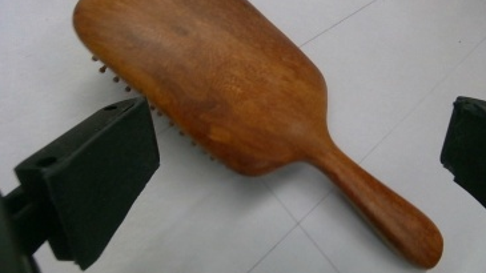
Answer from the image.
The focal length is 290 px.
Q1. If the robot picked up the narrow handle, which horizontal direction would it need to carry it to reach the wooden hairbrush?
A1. Left.

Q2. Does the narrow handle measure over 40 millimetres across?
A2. No.

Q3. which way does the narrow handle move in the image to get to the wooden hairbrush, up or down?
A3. Up.

